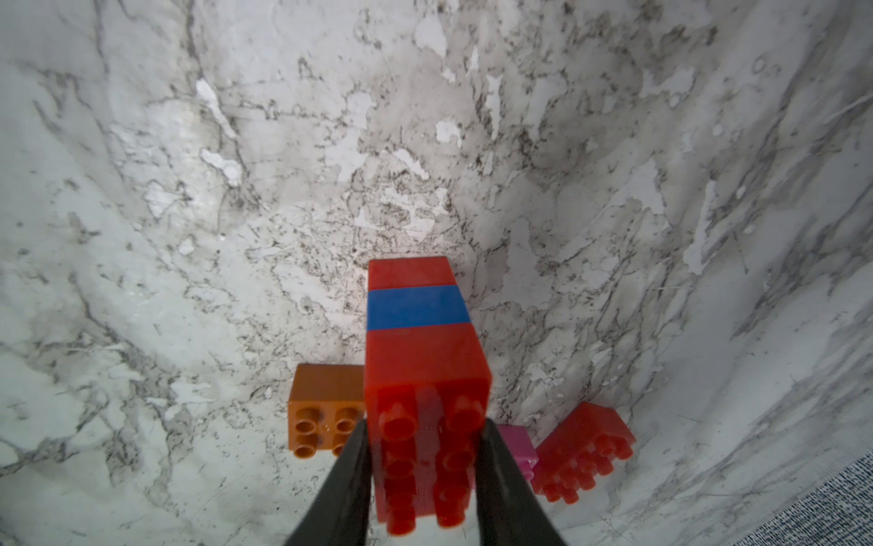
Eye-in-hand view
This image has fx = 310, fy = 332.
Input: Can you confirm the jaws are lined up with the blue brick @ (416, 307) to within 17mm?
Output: no
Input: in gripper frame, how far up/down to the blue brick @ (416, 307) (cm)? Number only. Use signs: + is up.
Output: 3.4
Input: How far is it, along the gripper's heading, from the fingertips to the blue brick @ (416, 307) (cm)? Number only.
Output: 1.8
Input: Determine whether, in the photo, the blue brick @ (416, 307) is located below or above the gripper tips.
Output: above
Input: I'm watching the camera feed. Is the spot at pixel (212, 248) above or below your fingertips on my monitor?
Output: above
